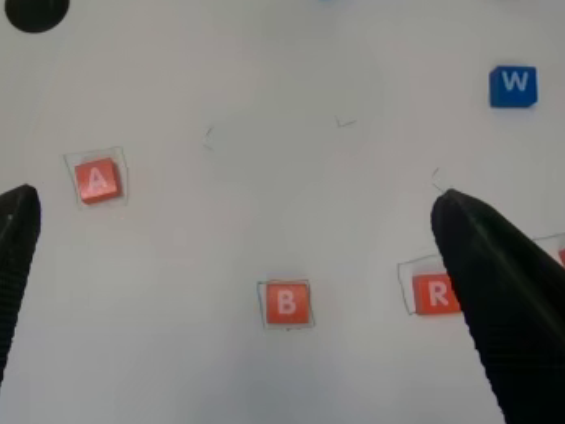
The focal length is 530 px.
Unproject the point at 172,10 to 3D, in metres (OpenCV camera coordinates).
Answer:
(-0.095, -0.175, 0.449)

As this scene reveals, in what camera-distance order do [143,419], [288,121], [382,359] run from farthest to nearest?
[288,121] → [382,359] → [143,419]

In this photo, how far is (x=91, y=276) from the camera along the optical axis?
39.8cm

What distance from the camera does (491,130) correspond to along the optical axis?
18.02 inches

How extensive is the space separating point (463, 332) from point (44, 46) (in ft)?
1.36

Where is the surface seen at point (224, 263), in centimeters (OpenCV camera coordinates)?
(-4.6, 4.1, 41.2)

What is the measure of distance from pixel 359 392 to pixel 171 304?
0.514 feet

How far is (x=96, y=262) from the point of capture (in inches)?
15.78

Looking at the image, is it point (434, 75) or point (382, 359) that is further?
point (434, 75)

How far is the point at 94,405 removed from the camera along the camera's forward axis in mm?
380

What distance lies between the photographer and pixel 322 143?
0.44 m

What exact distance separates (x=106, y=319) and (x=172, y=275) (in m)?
0.06

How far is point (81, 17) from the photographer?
0.44 meters

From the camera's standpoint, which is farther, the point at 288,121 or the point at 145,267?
the point at 288,121

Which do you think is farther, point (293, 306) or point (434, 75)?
point (434, 75)

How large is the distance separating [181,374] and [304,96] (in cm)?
24.5

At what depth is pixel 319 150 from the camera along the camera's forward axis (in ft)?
1.44

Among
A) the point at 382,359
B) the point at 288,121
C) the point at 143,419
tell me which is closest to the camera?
the point at 143,419

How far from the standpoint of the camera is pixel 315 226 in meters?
0.43

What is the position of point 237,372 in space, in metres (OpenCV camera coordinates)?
(-0.034, 0.123, 0.397)

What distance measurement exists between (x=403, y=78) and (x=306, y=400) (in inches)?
10.65

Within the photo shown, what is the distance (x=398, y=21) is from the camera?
46.8 cm

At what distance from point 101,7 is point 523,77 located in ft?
1.16
